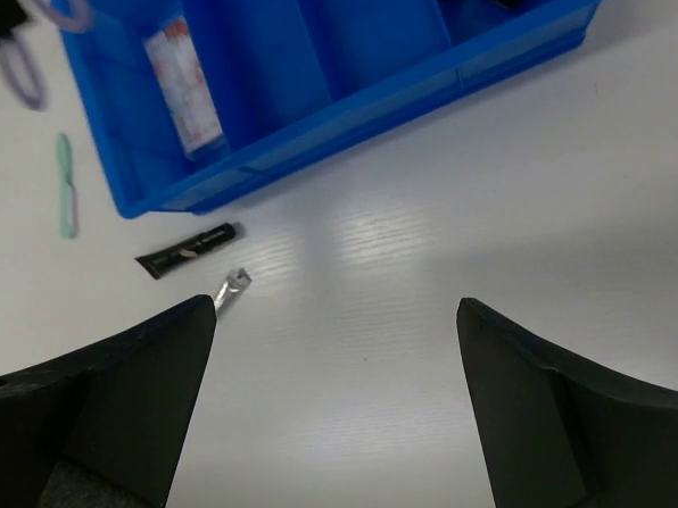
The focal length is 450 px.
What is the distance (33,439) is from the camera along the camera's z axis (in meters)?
0.068

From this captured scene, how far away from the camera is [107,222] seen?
1.431ft

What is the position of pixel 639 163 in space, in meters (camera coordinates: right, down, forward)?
(0.201, -0.061, 0.289)

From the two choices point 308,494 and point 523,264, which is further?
point 308,494

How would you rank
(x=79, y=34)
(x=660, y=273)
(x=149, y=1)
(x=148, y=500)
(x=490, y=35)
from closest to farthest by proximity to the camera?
(x=148, y=500), (x=490, y=35), (x=660, y=273), (x=79, y=34), (x=149, y=1)

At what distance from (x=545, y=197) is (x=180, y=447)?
0.921 feet

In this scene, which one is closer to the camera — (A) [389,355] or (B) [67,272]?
(A) [389,355]

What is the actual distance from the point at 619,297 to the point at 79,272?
18.79 inches

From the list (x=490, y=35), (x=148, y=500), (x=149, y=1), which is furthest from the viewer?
(x=149, y=1)

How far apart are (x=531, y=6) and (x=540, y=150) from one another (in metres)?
0.099

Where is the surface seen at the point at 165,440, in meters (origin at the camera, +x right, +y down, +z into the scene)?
(-0.044, 0.047, 0.114)

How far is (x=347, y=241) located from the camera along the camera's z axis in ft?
1.176

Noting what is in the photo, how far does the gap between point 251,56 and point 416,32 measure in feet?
0.453

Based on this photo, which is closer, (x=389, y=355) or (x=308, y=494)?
(x=389, y=355)

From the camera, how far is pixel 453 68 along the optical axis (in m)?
0.247

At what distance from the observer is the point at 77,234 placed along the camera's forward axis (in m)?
0.449

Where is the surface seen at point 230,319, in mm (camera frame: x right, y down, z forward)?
(-96, 58, 398)

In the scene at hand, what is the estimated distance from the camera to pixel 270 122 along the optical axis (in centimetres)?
37.1

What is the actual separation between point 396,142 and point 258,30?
0.498 feet

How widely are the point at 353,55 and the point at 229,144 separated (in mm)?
120

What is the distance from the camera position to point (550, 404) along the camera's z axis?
79 mm

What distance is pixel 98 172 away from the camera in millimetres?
436

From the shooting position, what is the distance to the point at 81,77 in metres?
0.333
